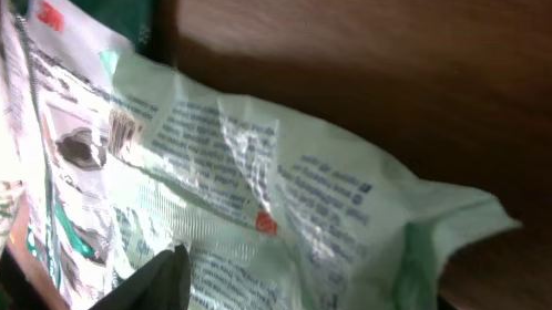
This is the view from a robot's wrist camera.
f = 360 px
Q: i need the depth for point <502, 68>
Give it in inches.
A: 2.6
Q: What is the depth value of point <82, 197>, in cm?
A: 17.4
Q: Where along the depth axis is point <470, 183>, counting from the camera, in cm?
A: 7.6
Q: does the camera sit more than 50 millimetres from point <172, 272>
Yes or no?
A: Yes
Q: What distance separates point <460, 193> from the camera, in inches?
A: 2.8
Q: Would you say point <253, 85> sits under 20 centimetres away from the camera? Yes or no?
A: Yes
